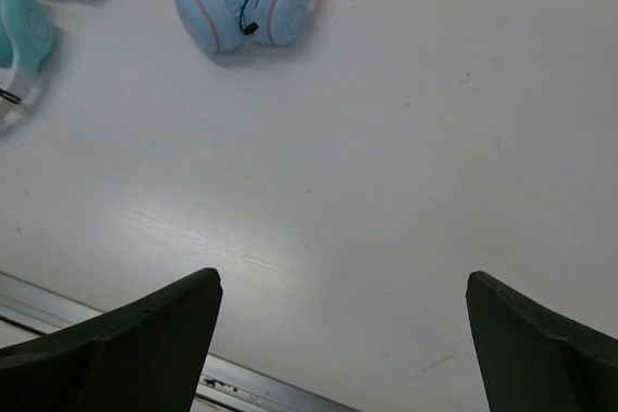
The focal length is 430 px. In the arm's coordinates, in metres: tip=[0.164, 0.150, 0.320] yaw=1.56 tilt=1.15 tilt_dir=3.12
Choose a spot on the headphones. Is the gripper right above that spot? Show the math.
Headphones: pixel (269, 13)
Where the gripper would land: (349, 326)
Gap right in the picture ≈ -0.089 m
Gap up in the picture ≈ 0.325 m
Picture right, in the arm's axes = (cos(yaw), sin(yaw)) = (cos(1.56), sin(1.56)) = (0.011, 1.000)
Picture up, in the arm's axes = (-sin(yaw), cos(yaw)) = (-1.000, 0.011)
Move = gap right × picture right + gap up × picture up = -0.089 × (0.011, 1.000) + 0.325 × (-1.000, 0.011) = (-0.326, -0.085) m
Target = tip + move = (0.164, 0.150) + (-0.326, -0.085) = (-0.162, 0.065) m
Length of the move = √((-0.326)² + (-0.085)²) = 0.337 m
Lined up (within 0.02 m)? 0.337 ≥ 0.02, so no
